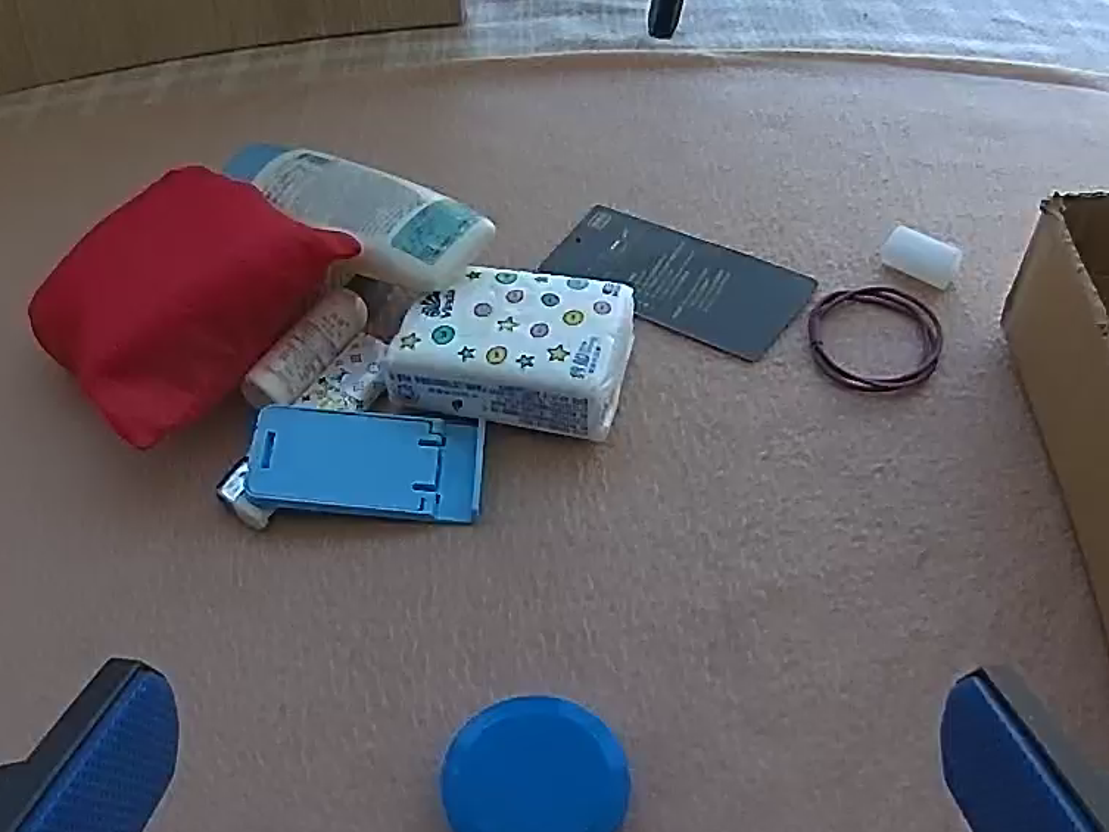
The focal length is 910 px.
Turn the image a quarter turn counterclockwise. Which of the blue round lid located at <532, 784> or the dark card located at <703, 292> would then be further left?

The dark card

A person stands opposite the camera, facing it. Is 'reach left from the blue round lid located at <532, 784>' the right advice for getting the small white cap located at <907, 252>?

Yes

Scanning the photo from top to bottom, do you reach the blue round lid located at <532, 784> before the small white cap located at <907, 252>?

No

Would a camera move just long enough to touch the blue round lid located at <532, 784> be too short to touch the dark card located at <703, 292>?

Yes

Pick the item nearer the photo's left edge: the blue round lid located at <532, 784> or the dark card located at <703, 292>?

The blue round lid

Suppose the image is rotated so its left edge becomes the top edge. Would the dark card located at <703, 292> be above or below the white bottle located at <417, 239>?

Below

